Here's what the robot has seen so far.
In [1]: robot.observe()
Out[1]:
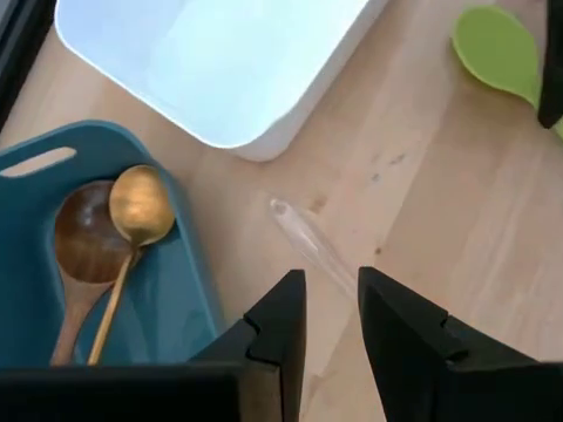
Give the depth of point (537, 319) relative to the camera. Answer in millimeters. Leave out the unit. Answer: 233
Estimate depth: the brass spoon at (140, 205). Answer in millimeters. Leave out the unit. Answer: 247
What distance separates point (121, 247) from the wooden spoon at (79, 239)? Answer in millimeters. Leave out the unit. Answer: 27
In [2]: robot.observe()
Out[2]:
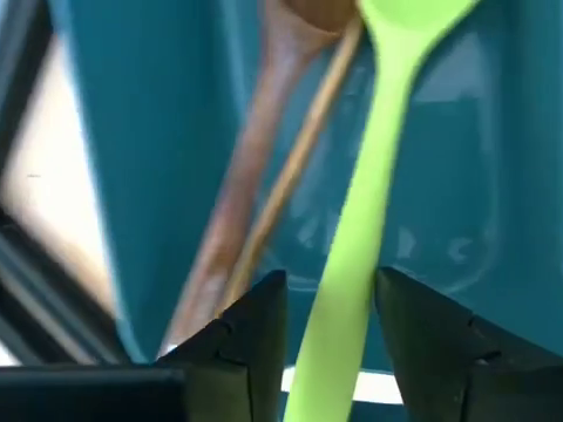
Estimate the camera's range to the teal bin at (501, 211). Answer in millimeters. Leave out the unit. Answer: 147
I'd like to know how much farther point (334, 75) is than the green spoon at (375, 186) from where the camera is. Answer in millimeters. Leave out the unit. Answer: 44
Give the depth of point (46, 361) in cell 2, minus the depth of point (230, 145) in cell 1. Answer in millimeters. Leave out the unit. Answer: 67
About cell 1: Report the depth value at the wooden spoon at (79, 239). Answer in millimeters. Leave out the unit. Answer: 252
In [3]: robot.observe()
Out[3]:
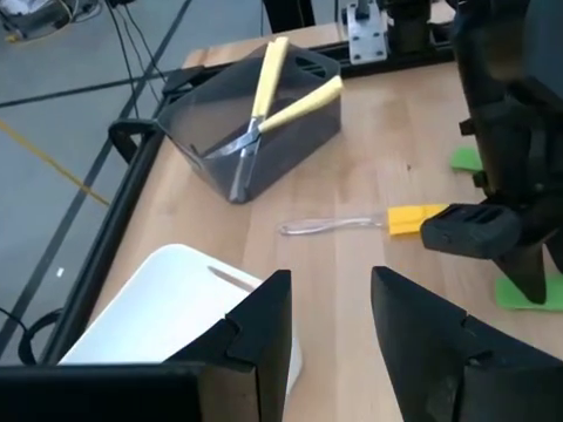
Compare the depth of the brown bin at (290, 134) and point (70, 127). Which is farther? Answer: point (70, 127)
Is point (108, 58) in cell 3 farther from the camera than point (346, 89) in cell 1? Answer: Yes
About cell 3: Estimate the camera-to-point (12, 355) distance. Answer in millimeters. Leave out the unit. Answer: 1446
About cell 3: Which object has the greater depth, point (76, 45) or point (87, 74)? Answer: point (76, 45)
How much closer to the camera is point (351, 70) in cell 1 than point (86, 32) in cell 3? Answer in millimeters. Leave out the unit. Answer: 3321
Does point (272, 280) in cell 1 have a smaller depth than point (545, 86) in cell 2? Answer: No
